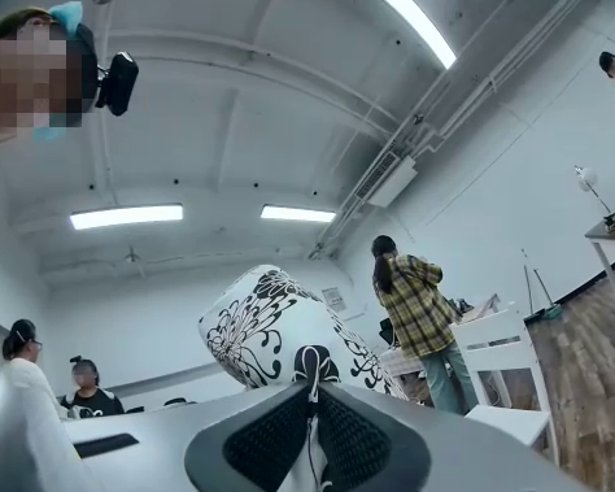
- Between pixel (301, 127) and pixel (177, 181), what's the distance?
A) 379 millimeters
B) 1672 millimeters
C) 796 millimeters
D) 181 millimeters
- B
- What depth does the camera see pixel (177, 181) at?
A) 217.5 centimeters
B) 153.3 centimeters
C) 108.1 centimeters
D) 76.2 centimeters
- A
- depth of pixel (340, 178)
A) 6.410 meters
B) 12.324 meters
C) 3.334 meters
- C
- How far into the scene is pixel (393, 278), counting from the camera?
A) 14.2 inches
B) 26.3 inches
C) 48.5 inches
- C
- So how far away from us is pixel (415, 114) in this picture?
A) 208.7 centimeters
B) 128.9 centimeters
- A
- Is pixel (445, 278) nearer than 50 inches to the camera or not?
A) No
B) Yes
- A
